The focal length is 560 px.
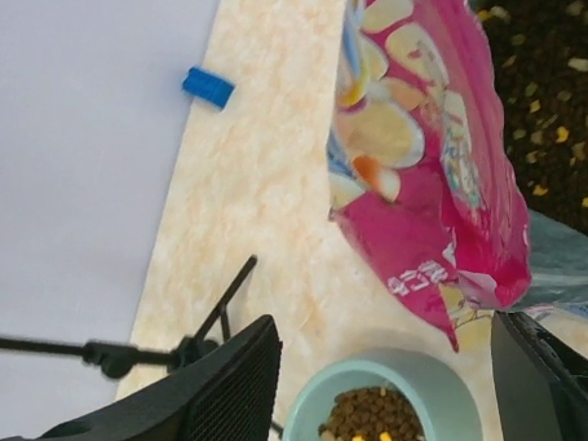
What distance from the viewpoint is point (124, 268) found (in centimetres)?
67.2

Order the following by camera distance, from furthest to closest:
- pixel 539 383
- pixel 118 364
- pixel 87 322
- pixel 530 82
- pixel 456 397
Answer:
pixel 87 322
pixel 118 364
pixel 456 397
pixel 530 82
pixel 539 383

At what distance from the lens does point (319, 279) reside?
0.522 metres

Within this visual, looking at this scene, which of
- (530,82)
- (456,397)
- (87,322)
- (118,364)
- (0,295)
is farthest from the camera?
(87,322)

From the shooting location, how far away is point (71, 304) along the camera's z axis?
632mm

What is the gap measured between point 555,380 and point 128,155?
0.630 m

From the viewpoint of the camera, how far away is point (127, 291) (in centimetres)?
67.4

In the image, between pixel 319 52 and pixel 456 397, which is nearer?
pixel 456 397

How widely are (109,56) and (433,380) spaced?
490 millimetres

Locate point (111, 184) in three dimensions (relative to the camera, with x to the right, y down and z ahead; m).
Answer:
(-0.195, -0.038, 0.657)

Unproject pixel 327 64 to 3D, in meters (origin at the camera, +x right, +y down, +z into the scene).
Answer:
(0.037, -0.161, 0.590)

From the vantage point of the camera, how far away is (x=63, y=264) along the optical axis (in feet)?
2.049

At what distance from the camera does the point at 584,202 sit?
309 mm

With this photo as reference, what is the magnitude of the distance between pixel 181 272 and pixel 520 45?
17.50 inches

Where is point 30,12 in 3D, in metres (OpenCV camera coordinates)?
(-0.248, -0.198, 0.595)

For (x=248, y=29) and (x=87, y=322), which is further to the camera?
(x=248, y=29)

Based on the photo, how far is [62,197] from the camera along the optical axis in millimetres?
623

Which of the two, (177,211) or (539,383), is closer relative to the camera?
(539,383)

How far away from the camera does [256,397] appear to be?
118mm

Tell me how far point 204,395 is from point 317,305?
429mm

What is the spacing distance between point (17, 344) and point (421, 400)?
0.274 m

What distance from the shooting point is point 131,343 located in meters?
0.674

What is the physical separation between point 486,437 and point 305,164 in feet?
1.024
